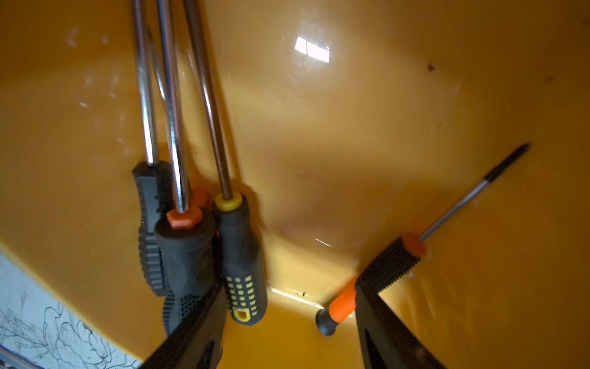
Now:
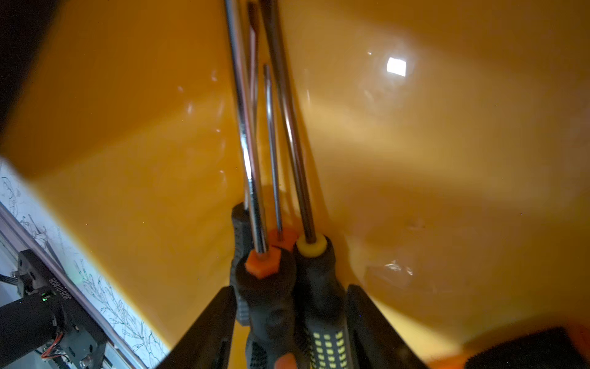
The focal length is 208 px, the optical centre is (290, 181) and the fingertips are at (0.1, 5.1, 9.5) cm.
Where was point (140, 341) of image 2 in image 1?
[43, 349]
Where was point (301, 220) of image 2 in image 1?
[218, 179]
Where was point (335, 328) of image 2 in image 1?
[245, 273]
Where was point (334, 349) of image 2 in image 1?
[244, 290]
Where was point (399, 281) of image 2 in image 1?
[301, 225]
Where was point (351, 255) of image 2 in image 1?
[262, 208]
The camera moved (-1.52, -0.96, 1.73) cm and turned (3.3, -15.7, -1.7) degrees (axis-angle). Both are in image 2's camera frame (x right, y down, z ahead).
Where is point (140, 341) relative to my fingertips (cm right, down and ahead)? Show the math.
In image 1: (43, 349)
Lens distortion: small
Corrected for the turn = (43, 349) rotated by (-3.3, 15.7, 1.7) degrees = (139, 322)
Parallax in y = 322 - 341 = -19 px
Pixels from centre = 322 - 181 = 141 px
Depth = (focal length × move down - pixels from centre × move ahead) / parallax = (208 × (-0.96) - 141 × 1.73) / (-19) = (-199.68 - 243.93) / (-19) = -443.61 / (-19) = 23.3 cm
Right of the camera ≈ -16.8 cm
Down from the camera ≈ 16.8 cm
From the fingertips = (right, down, depth) - fingertips = (-16.8, 16.8, 23.3) - (0.1, 5.1, 9.5) = (-16.9, 11.7, 13.8) cm
Between the fingers? no
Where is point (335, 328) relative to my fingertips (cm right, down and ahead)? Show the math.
In image 1: (245, 273)
Lens distortion: small
Corrected for the turn = (245, 273) rotated by (-3.3, 15.7, 1.7) degrees = (299, 285)
Parallax in y = 285 - 328 = -43 px
Pixels from centre = 285 - 181 = 104 px
Depth = (focal length × move down - pixels from centre × move ahead) / parallax = (208 × (-0.96) - 104 × 1.73) / (-43) = (-199.68 - 179.92) / (-43) = -379.6 / (-43) = 8.8 cm
Right of the camera ≈ 1.9 cm
Down from the camera ≈ 5.9 cm
From the fingertips = (right, down, depth) - fingertips = (1.9, 5.9, 8.8) - (0.1, 5.1, 9.5) = (1.8, 0.8, -0.7) cm
Between the fingers? yes
